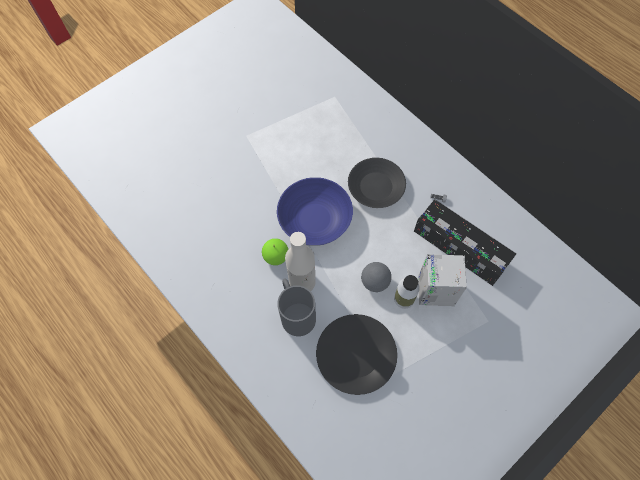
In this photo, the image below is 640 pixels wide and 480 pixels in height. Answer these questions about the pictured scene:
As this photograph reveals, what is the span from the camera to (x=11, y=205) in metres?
2.188

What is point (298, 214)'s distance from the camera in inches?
53.15

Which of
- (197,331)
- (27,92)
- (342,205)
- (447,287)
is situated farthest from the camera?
(27,92)

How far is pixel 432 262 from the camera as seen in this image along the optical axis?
3.825 ft

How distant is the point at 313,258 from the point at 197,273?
0.304 m

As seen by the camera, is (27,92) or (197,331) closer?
(197,331)

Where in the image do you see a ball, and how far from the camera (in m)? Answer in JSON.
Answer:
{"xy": [376, 277], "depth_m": 1.219}

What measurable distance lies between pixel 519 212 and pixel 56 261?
162.5 centimetres

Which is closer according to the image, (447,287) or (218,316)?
(447,287)

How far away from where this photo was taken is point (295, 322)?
1.135 metres

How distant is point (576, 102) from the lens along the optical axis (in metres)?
1.206

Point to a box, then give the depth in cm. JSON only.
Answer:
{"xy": [442, 280], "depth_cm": 114.9}

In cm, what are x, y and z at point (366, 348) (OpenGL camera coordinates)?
(9.9, -23.2, -121.6)

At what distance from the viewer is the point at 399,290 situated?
1.191m

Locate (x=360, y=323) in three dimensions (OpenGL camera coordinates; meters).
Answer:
(0.088, -0.181, -1.231)

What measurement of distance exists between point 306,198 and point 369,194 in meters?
0.152

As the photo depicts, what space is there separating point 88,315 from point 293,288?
1.142 m

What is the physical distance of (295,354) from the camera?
1216 mm

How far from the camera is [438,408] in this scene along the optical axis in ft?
3.830
